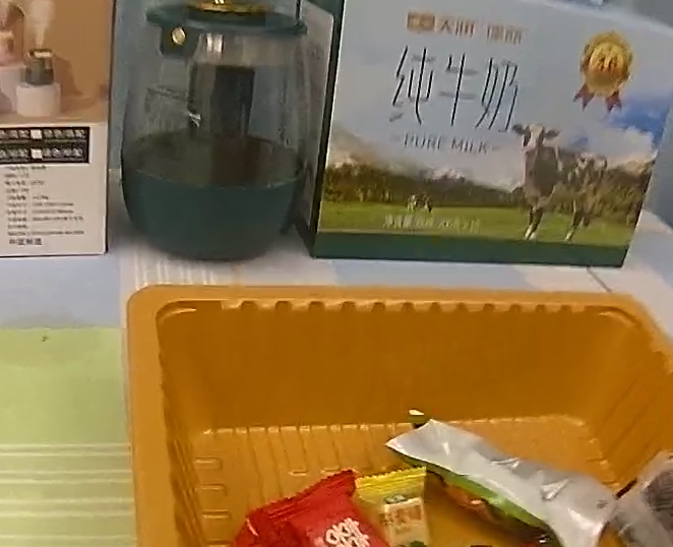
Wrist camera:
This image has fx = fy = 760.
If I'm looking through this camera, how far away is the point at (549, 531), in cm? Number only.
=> 31.2
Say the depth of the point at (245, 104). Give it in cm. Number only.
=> 46.8
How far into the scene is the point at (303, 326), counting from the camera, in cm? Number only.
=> 34.7
